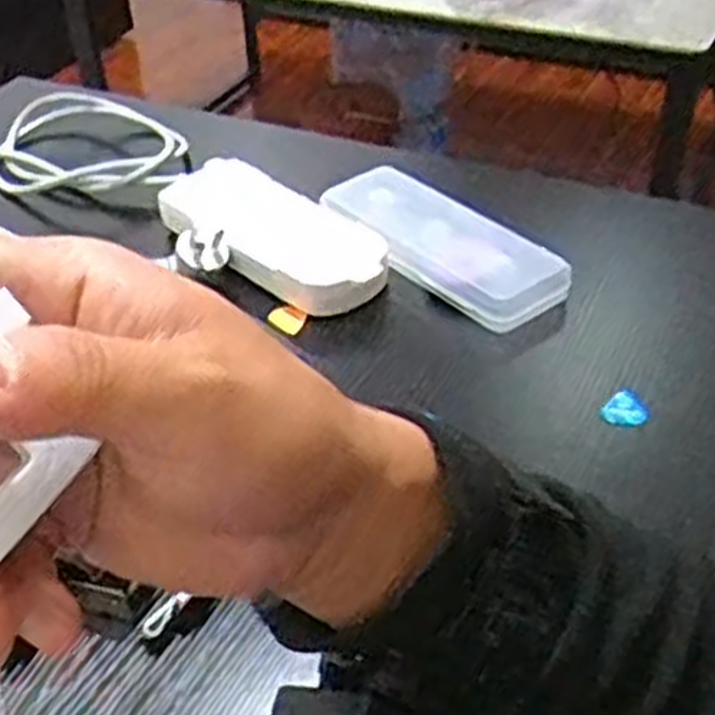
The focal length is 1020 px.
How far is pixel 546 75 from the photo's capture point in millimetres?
2192

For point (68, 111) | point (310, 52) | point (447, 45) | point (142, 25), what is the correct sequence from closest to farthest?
point (68, 111)
point (447, 45)
point (310, 52)
point (142, 25)

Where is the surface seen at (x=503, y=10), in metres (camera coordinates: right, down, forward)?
(0.252, -0.600, 1.762)

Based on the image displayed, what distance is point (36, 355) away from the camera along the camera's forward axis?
0.633 feet

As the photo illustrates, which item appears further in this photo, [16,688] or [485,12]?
[485,12]

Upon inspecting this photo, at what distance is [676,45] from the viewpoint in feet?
5.517

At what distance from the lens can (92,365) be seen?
19.6 cm

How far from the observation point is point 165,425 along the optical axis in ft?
0.682

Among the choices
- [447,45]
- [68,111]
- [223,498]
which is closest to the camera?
[223,498]

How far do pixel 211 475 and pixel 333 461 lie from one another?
35 mm

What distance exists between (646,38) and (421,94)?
572mm

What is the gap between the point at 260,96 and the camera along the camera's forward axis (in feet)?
8.966

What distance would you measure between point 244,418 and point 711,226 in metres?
0.621

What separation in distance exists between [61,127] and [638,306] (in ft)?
1.669

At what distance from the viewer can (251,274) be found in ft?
2.257

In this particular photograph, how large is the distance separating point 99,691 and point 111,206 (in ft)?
1.433

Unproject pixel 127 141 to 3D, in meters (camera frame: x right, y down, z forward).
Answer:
(-0.198, -0.186, 0.876)

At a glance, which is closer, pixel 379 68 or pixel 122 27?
pixel 379 68

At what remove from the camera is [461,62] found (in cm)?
220.6

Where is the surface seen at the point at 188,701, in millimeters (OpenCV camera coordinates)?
(-74, 150, 447)

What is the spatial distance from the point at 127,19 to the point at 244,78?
0.348 m

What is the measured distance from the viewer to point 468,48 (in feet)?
7.056

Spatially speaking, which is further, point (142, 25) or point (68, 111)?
point (142, 25)
